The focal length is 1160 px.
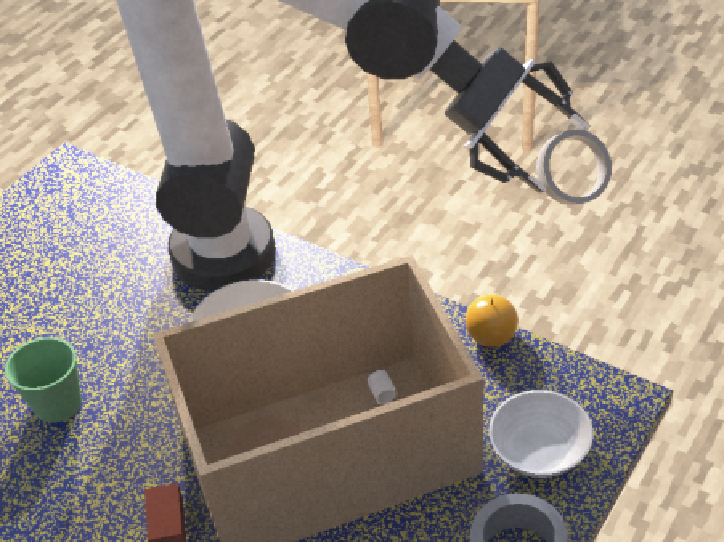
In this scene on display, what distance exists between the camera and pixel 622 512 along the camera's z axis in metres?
2.162

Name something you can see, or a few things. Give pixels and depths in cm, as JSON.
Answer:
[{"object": "bowl", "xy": [541, 433], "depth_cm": 134.3}, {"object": "cap", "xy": [382, 387], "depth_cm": 137.8}]

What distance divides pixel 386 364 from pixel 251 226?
289 millimetres

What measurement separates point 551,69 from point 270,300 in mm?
450

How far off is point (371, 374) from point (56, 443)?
37.4 centimetres

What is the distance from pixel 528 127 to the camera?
9.406 ft

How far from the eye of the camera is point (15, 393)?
1451 millimetres

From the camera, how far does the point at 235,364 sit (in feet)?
4.387

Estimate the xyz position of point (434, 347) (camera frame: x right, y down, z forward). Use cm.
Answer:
(8.2, 8.7, 132.1)

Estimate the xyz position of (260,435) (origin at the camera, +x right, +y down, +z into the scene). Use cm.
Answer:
(-11.8, 19.2, 136.9)

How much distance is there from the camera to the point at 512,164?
1398 millimetres

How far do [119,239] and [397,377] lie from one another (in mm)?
461

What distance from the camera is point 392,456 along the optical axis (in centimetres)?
123.0

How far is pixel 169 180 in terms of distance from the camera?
1.428 metres

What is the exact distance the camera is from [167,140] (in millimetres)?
1414
